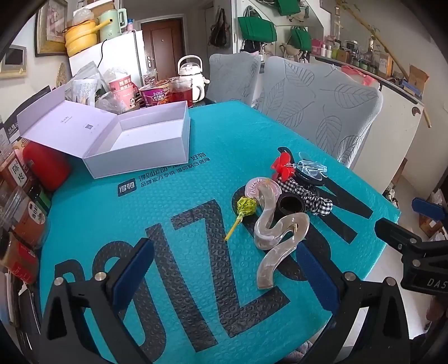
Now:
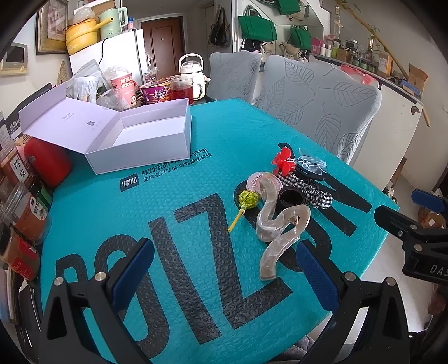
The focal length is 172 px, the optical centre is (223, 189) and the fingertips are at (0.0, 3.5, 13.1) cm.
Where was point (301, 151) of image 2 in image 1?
[300, 155]
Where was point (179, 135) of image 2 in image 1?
[177, 139]
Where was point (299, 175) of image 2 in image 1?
[299, 180]
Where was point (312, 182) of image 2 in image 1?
[312, 187]
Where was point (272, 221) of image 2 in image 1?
[270, 230]
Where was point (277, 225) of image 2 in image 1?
[275, 234]
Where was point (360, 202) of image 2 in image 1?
[361, 207]
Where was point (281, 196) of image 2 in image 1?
[280, 203]
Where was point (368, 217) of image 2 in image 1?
[368, 222]
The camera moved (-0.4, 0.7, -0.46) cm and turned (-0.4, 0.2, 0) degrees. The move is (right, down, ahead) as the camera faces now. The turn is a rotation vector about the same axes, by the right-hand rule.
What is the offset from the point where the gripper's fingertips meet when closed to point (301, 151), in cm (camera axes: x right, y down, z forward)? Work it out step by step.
Same point in image 1: (300, 155)
Lens distortion: small
Corrected for the turn = (300, 155) rotated by (0.4, -0.2, 0) degrees = (299, 154)
Shift in y = 154 − 151 = 3 px, too small to triangulate
Depth by eye ≈ 29.6 cm
Right of the camera ≈ 14.7 cm
Down from the camera ≈ -7.1 cm
Offset = (right, down, depth) − fingertips = (14.7, -7.1, 29.6) − (0.0, 3.5, 13.1) = (14.7, -10.6, 16.5) cm
Between the fingers? no
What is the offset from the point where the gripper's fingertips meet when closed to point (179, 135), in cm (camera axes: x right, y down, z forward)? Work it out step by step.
Same point in image 1: (177, 139)
Lens distortion: small
Corrected for the turn = (177, 139) rotated by (0.4, -0.2, 0) degrees = (176, 138)
Shift in x = 176 − 179 = -3 px, too small to triangulate
Depth by eye ≈ 28.4 cm
Right of the camera ≈ -7.7 cm
Down from the camera ≈ -9.5 cm
Offset = (right, down, depth) − fingertips = (-7.7, -9.5, 28.4) − (0.0, 3.5, 13.1) = (-7.7, -13.0, 15.3) cm
Between the fingers? no
